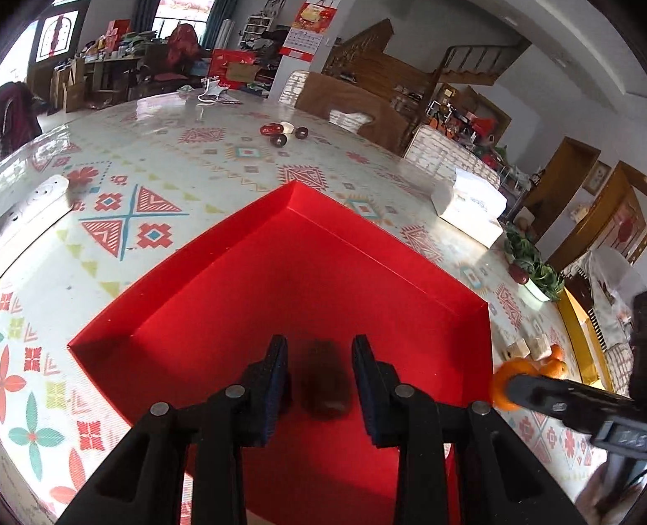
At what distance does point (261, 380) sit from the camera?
8.3cm

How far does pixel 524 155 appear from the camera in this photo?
3.303 meters

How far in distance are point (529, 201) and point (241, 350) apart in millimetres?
4363

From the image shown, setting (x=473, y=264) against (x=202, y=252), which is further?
(x=473, y=264)

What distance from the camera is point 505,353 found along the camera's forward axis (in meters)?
0.239

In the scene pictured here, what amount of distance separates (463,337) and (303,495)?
0.209 meters

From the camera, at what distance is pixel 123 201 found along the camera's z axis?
0.187 metres

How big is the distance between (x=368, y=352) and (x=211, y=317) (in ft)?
0.333

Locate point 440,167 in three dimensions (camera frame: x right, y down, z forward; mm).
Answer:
(439, -362, 844)

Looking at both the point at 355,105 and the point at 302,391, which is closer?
the point at 302,391

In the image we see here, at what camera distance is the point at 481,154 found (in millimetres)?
2313

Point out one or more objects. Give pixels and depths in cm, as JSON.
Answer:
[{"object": "red tray", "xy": [221, 260], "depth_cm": 18.2}, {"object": "brown date", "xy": [325, 384], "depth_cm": 14.3}]

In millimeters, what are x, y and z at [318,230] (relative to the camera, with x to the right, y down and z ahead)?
(-4, -31, 252)

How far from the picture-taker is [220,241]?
17.4 centimetres

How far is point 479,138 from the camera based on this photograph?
8.099ft

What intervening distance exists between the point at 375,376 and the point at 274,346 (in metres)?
0.048

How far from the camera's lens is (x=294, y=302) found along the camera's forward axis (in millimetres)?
182

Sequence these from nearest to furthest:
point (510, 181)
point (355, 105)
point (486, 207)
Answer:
point (486, 207), point (355, 105), point (510, 181)
